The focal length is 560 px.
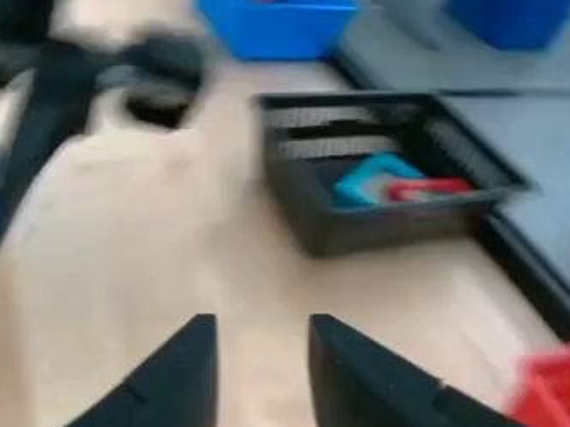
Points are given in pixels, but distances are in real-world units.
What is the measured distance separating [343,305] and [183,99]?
0.498 feet

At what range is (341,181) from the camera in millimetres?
403

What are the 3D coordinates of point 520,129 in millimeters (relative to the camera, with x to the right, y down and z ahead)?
(947, -336, 2444)

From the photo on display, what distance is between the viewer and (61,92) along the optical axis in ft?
0.649

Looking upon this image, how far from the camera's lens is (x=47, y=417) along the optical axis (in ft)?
0.728

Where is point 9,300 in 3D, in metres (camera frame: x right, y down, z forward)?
(-0.136, 0.043, 0.258)

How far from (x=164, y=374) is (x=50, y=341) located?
200mm

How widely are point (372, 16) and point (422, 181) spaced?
2.784 m

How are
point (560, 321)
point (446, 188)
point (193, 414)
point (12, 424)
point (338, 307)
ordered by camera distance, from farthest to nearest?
point (446, 188) > point (560, 321) > point (338, 307) > point (12, 424) > point (193, 414)

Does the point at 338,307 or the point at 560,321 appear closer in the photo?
the point at 338,307

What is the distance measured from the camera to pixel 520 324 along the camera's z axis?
1.145 feet

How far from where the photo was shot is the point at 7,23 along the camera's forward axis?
7.81 inches

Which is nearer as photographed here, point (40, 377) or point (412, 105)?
point (40, 377)

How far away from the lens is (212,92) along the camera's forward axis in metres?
0.453

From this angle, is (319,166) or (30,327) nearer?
(30,327)

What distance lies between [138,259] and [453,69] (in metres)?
2.650

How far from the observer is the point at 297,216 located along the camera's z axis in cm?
33.7

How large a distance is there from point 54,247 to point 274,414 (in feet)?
0.480

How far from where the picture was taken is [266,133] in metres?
0.349

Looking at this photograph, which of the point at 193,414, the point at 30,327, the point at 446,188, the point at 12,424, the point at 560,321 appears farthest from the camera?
the point at 446,188

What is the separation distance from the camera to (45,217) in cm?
30.4

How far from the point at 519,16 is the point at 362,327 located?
301.6 cm

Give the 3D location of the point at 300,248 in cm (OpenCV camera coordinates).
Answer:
(0.8, 2.2, 34.4)
